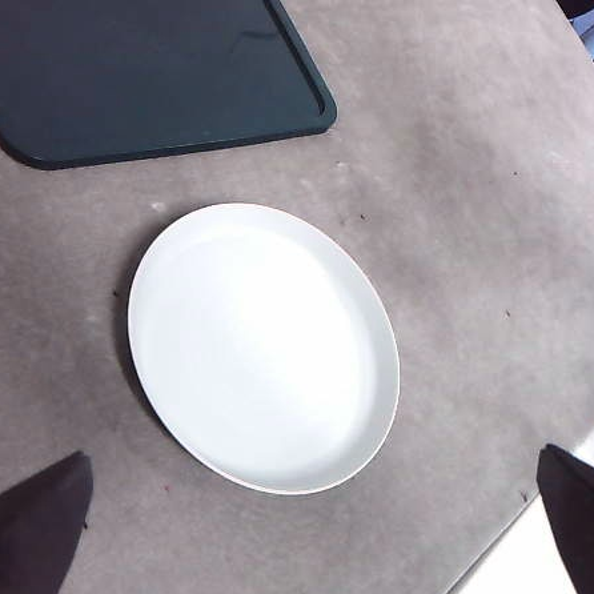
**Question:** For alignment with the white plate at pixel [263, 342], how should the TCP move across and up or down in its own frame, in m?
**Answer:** left by 0.035 metres, down by 0.075 metres

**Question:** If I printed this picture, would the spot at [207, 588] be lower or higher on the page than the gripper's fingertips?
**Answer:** lower

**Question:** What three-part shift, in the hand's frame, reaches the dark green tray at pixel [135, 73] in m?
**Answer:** left by 0.122 metres, up by 0.083 metres, forward by 0.330 metres

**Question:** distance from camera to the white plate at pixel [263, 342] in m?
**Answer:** approx. 0.379 metres

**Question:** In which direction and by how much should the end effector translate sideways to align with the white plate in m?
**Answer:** left by 0.035 metres

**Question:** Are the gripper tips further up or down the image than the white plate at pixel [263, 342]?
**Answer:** down

